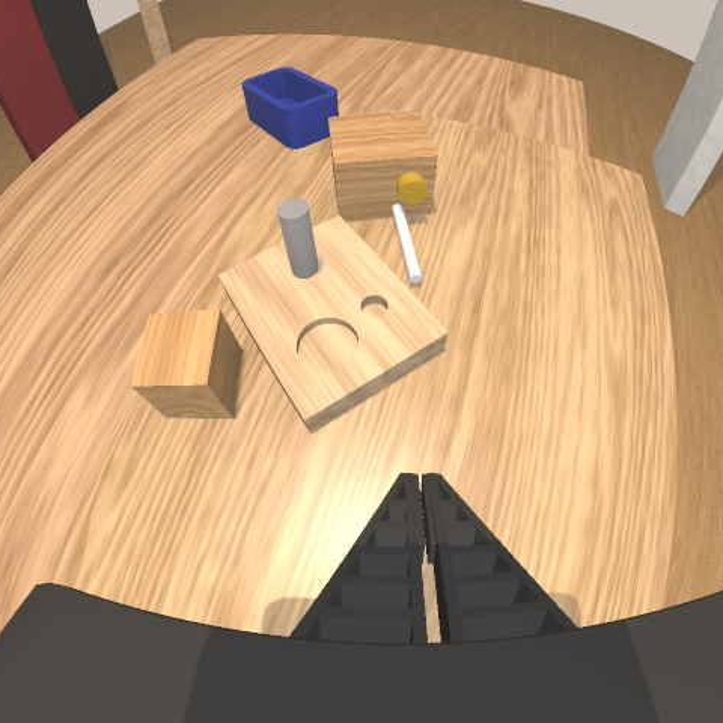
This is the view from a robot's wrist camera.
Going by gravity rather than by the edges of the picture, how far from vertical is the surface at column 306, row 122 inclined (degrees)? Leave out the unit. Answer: 0
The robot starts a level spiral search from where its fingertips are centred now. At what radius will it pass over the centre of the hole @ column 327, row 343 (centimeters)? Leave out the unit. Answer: 9.2
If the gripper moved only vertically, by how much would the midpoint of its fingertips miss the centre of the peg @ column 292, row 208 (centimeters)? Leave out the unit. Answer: 14.5
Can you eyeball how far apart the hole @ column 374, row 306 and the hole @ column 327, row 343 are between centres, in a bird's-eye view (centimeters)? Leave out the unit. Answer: 3.3
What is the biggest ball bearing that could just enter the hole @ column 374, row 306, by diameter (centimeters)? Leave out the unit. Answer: 1.5
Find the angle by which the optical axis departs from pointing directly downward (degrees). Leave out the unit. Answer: 29
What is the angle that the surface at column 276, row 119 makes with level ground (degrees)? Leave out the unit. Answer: 90
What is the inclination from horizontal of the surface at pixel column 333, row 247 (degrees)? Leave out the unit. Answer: 0
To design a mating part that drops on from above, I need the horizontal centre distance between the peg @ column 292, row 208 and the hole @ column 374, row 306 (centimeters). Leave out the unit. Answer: 4.8
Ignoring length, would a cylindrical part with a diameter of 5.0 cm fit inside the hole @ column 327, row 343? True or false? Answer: false
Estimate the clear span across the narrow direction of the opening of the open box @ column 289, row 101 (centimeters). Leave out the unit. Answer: 4.0
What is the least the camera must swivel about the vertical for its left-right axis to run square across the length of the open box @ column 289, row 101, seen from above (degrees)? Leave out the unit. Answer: 33
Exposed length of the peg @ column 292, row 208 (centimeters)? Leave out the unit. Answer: 4.6
